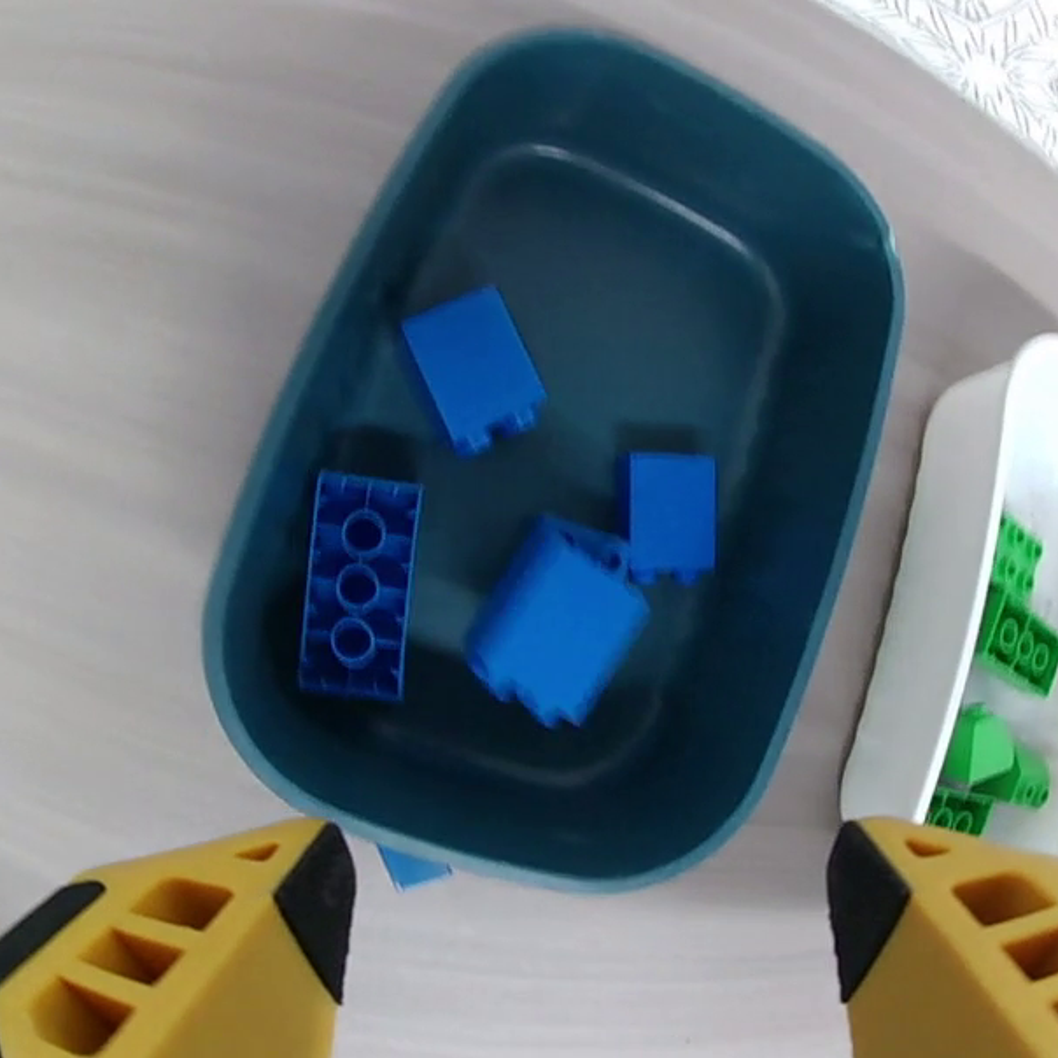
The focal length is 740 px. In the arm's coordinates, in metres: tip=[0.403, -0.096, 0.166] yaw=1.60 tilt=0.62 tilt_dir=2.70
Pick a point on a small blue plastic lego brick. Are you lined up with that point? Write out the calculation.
Small blue plastic lego brick: at (473, 363)
Going straight down, the gripper lands at: (424, 695)
Error right in the picture ≈ 0.010 m
Error up in the picture ≈ 0.104 m
Picture right, in the arm's axes = (cos(yaw), sin(yaw)) = (cos(1.60), sin(1.60)) = (-0.029, 1.000)
Picture up, in the arm's axes = (-sin(yaw), cos(yaw)) = (-1.000, -0.029)
Move = error right × picture right + error up × picture up = 0.010 × (-0.029, 1.000) + 0.104 × (-1.000, -0.029) = (-0.104, 0.007) m
Target = tip + move = (0.403, -0.096) + (-0.104, 0.007) = (0.299, -0.089) m
Length of the move = √((-0.104)² + 0.007²) = 0.104 m
Lined up (within 0.02 m)? 0.104 ≥ 0.02, so no
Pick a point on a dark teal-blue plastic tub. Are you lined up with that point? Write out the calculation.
Dark teal-blue plastic tub: at (692, 268)
Going straight down, the gripper lands at: (424, 695)
Error right in the picture ≈ 0.096 m
Error up in the picture ≈ 0.154 m
Picture right, in the arm's axes = (cos(yaw), sin(yaw)) = (cos(1.60), sin(1.60)) = (-0.029, 1.000)
Picture up, in the arm's axes = (-sin(yaw), cos(yaw)) = (-1.000, -0.029)
Move = error right × picture right + error up × picture up = 0.096 × (-0.029, 1.000) + 0.154 × (-1.000, -0.029) = (-0.157, 0.092) m
Target = tip + move = (0.403, -0.096) + (-0.157, 0.092) = (0.246, -0.004) m
Length of the move = √((-0.157)² + 0.092²) = 0.182 m
Lined up (within 0.02 m)? 0.182 ≥ 0.02, so no
